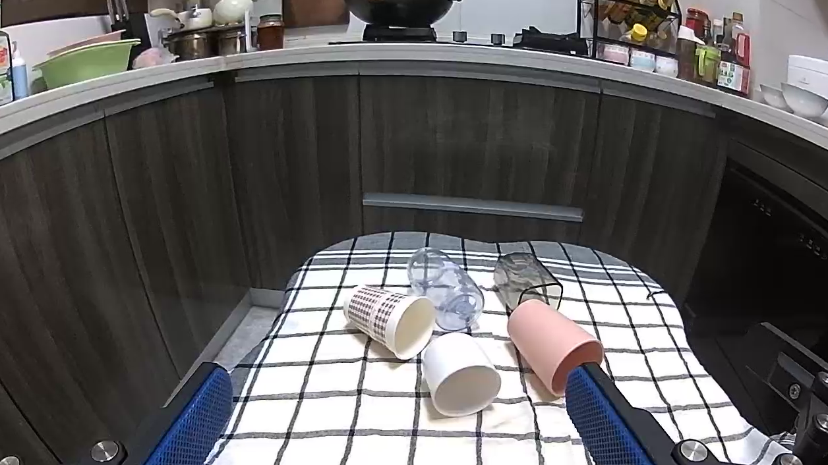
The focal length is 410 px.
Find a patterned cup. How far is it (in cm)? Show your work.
Location: (389, 319)
Endpoints: (373, 340), (406, 294)
Apparent span = sqrt((406 - 373)^2 + (340 - 294)^2) = 57 px
Real span: about 6.2 cm
Distance = focal length * real span / apparent span = 410 * 6.2 / 57 = 44.6 cm
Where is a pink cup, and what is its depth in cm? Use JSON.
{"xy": [554, 354], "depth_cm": 37.7}
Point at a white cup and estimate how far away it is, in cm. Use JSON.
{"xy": [460, 374], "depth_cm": 35.2}
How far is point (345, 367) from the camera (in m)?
0.436
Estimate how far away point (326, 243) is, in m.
1.156
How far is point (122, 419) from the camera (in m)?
0.658
